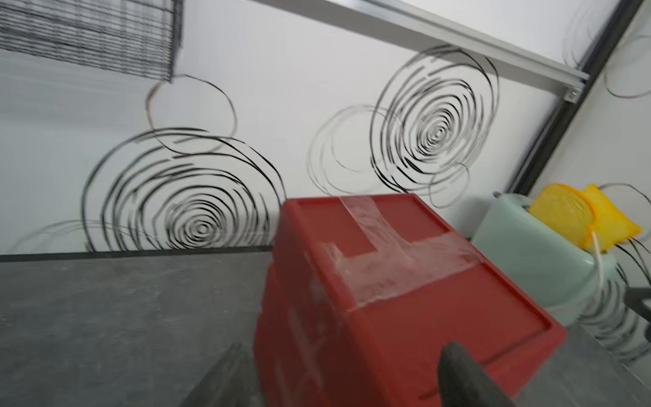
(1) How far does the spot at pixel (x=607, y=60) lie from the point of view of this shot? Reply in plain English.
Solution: 61.1 centimetres, roughly.
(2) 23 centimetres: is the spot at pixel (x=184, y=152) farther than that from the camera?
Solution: yes
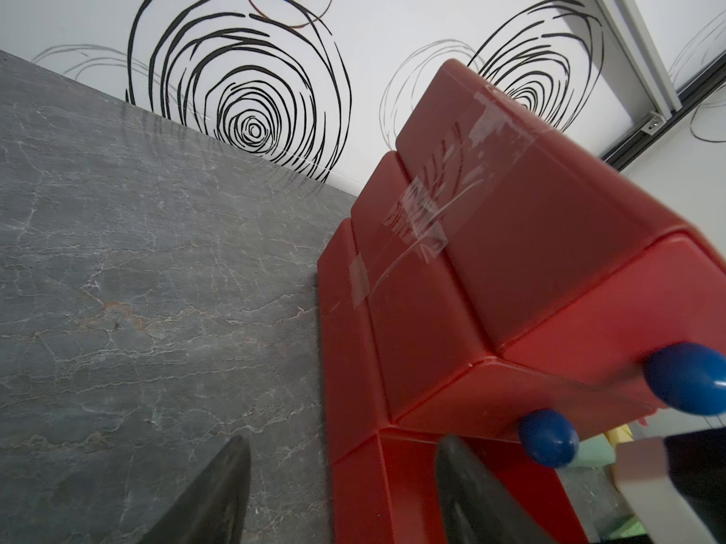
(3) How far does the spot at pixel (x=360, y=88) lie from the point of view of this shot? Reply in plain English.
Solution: 48.9 centimetres, roughly.
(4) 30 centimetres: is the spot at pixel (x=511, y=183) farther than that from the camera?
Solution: no
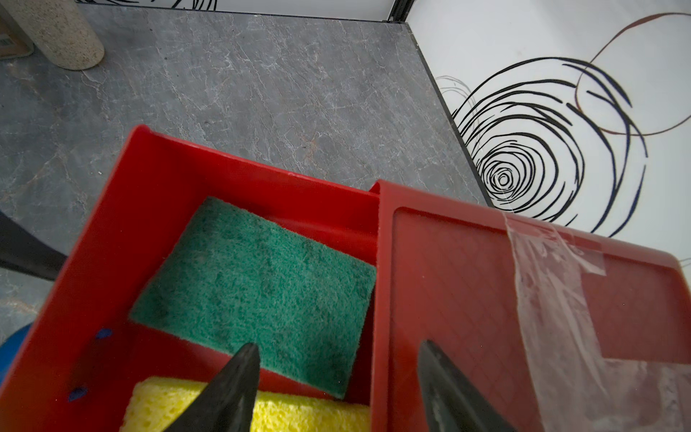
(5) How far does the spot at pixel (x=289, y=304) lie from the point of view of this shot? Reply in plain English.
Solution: 14.3 centimetres, roughly.
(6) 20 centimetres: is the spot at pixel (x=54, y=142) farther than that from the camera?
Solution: yes
